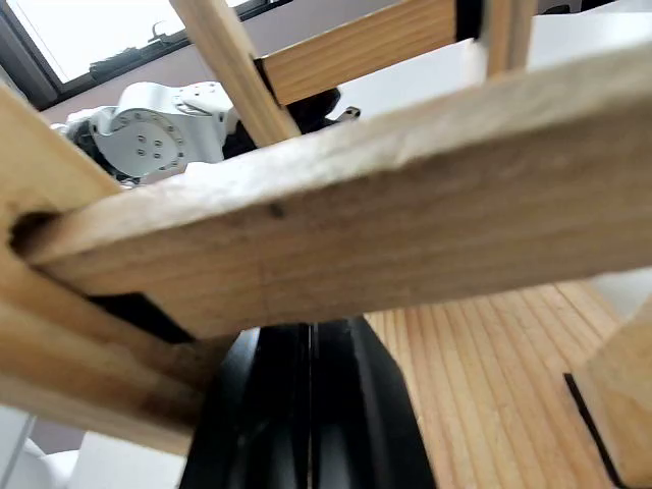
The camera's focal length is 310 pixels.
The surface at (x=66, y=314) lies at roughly 61mm from the camera.
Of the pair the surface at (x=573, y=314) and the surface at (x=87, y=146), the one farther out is the surface at (x=87, y=146).
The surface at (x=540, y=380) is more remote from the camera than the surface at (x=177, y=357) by 73mm.
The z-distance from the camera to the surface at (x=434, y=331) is 180mm.
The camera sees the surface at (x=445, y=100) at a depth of 44mm.
